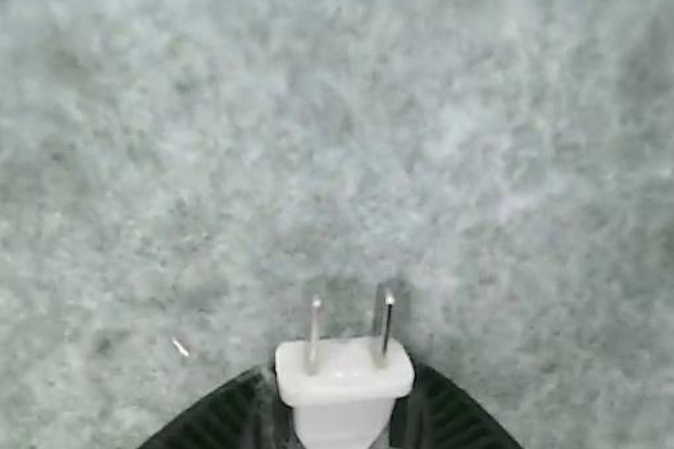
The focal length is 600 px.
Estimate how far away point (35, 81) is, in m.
0.110
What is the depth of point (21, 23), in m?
0.106
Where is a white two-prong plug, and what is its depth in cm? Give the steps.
Position in the image: (342, 387)
Edge pixels: (294, 415), (411, 384)
Apparent span = √((411 − 294)² + (415 − 384)²) = 121 px
True span ≈ 2.3 cm
Distance = focal length × true span ÷ apparent span = 600 × 2.3 ÷ 121 = 11.4 cm
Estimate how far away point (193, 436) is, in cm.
10.2
